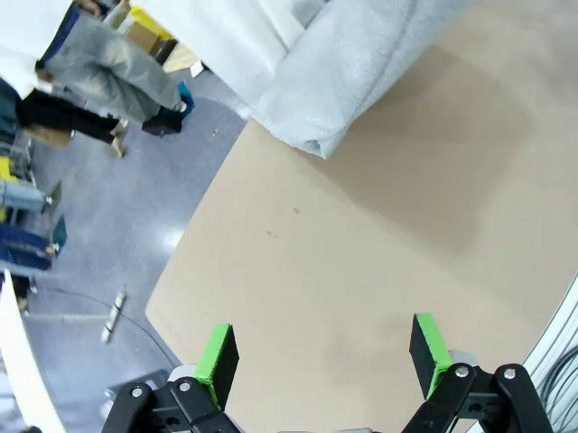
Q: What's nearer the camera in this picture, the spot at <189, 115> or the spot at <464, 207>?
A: The spot at <464, 207>
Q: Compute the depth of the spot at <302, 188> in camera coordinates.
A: 51 centimetres
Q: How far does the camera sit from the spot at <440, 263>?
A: 39 centimetres
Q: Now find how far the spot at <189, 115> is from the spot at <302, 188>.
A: 174 centimetres
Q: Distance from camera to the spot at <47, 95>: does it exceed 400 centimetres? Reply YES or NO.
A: NO
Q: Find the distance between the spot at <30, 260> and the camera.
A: 240 centimetres
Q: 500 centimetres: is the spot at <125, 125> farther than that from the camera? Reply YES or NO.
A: NO
